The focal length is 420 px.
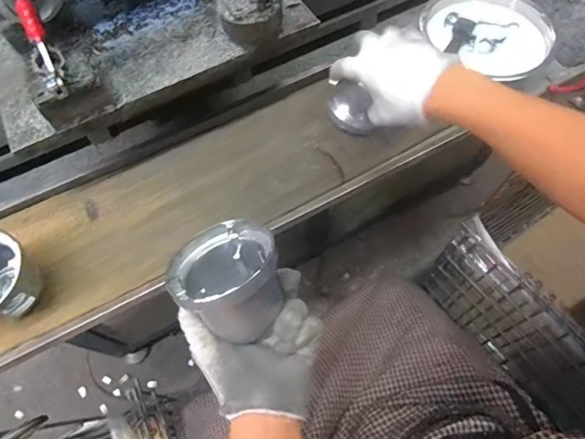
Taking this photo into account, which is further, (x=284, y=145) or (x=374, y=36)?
(x=284, y=145)

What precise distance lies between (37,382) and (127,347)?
1.054 feet

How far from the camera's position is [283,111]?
0.56m

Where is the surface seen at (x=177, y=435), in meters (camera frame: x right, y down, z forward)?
(-0.195, 0.362, 0.733)

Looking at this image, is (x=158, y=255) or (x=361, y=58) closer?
(x=361, y=58)

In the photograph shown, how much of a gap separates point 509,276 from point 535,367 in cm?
20.0

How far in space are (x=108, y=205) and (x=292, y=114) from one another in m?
0.26

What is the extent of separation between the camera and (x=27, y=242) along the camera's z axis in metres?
0.49

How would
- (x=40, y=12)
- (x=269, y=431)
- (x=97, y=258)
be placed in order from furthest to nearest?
1. (x=97, y=258)
2. (x=40, y=12)
3. (x=269, y=431)

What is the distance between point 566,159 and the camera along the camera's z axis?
34.0 cm

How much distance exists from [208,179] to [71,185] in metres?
0.17

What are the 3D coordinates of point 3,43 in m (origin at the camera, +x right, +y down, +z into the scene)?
(-0.342, -0.208, 0.473)

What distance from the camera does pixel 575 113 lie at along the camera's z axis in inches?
13.77

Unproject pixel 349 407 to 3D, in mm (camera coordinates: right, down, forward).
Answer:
(76, 250, 580)

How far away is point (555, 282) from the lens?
3.421ft

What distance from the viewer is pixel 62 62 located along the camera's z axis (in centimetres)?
36.3

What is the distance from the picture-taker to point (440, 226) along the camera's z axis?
1200 mm

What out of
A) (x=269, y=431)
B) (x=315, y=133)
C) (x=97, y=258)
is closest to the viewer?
(x=269, y=431)

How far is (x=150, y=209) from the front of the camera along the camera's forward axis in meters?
0.51

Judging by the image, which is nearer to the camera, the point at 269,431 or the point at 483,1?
the point at 269,431

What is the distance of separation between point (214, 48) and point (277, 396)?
35.3 cm

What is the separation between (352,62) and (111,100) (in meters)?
0.26

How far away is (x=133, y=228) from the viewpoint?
1.662 feet
